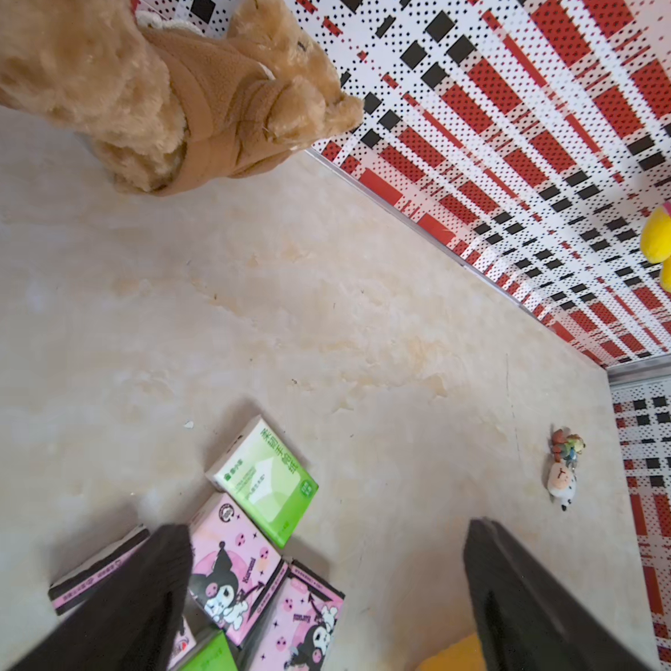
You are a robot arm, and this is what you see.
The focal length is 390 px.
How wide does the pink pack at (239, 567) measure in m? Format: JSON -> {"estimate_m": 0.073}
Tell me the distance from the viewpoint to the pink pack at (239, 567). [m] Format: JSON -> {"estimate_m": 0.256}
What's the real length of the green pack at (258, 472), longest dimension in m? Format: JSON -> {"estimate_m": 0.075}
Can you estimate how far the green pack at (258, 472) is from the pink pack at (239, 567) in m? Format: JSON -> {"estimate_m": 0.057}
